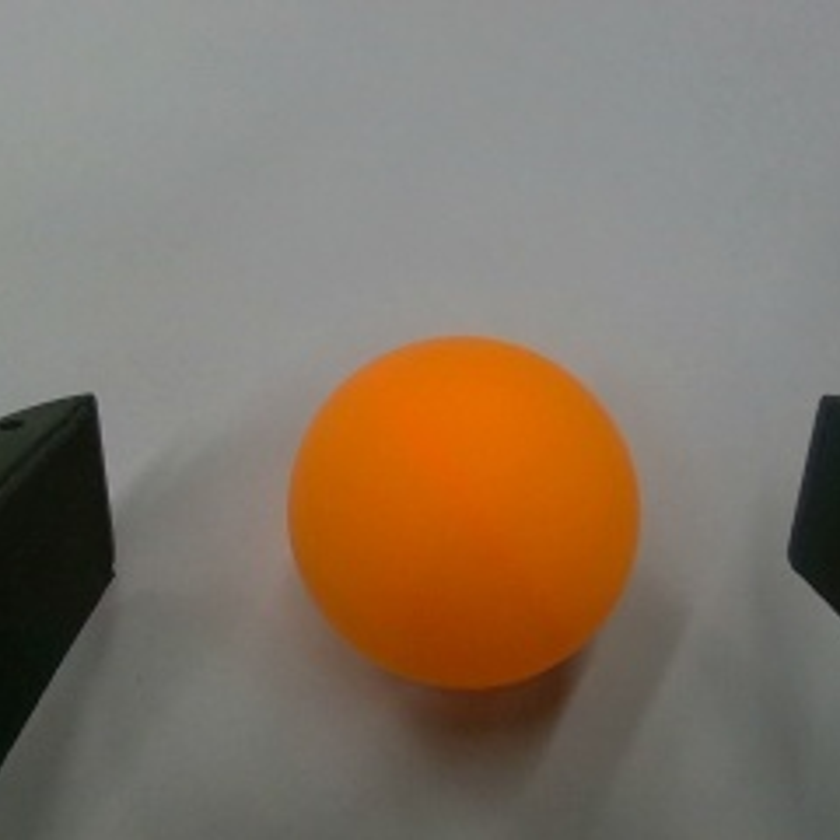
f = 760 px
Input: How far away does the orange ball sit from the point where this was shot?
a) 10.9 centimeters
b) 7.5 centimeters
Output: b) 7.5 centimeters
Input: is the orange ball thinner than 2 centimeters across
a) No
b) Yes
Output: a) No
